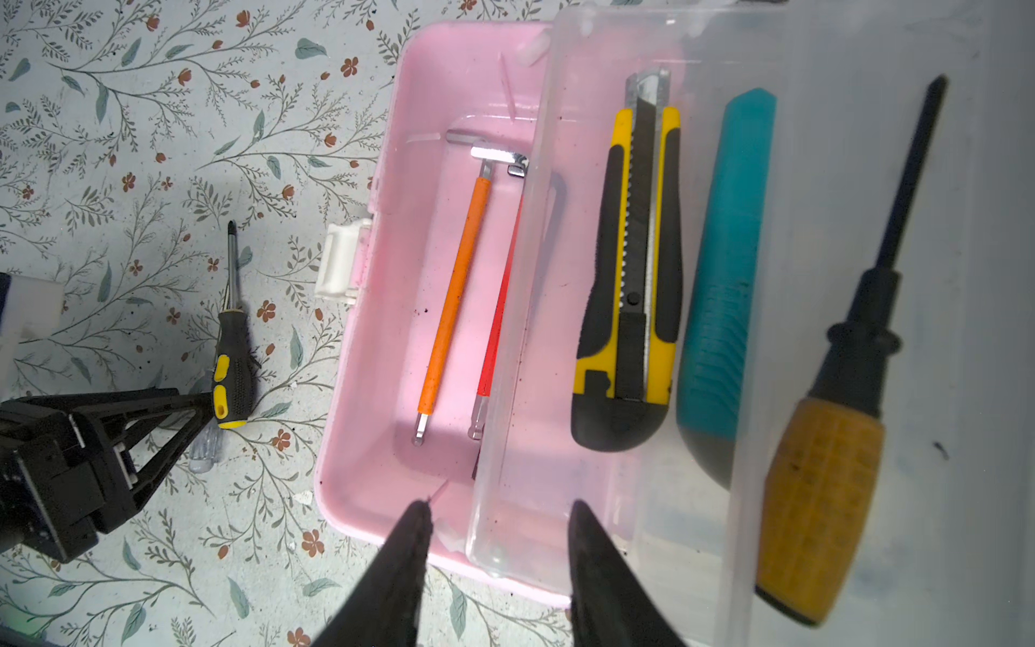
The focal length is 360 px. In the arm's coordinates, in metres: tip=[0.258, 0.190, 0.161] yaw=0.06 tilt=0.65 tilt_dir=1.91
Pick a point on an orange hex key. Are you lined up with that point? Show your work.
Orange hex key: pixel (465, 254)
Spot straight below the gripper: (543, 434)
Error right in the image ~ -0.049 m
Error up in the image ~ 0.114 m
Image right, in the arm's axes = (cos(yaw), sin(yaw)) = (cos(0.06), sin(0.06)) = (0.998, 0.060)
Image up, in the arm's axes = (-sin(yaw), cos(yaw)) = (-0.060, 0.998)
Move = error right * image right + error up * image up = -0.049 * (0.998, 0.060) + 0.114 * (-0.060, 0.998) = (-0.056, 0.111) m
Goal = tip + move = (0.258, 0.190) + (-0.056, 0.111) = (0.202, 0.301) m
Length of the move = sqrt((-0.056)**2 + 0.111**2) = 0.124 m
Lined up (within 0.02 m)? 0.124 >= 0.02, so no
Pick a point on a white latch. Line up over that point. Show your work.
White latch: pixel (339, 273)
Spot straight below the gripper: (543, 434)
Error right in the image ~ -0.124 m
Error up in the image ~ 0.099 m
Image right, in the arm's axes = (cos(yaw), sin(yaw)) = (cos(0.06), sin(0.06)) = (0.998, 0.060)
Image up, in the arm's axes = (-sin(yaw), cos(yaw)) = (-0.060, 0.998)
Move = error right * image right + error up * image up = -0.124 * (0.998, 0.060) + 0.099 * (-0.060, 0.998) = (-0.130, 0.091) m
Goal = tip + move = (0.258, 0.190) + (-0.130, 0.091) = (0.128, 0.281) m
Length of the move = sqrt((-0.130)**2 + 0.091**2) = 0.159 m
Lined up before the move (within 0.02 m)? 0.159 >= 0.02, so no
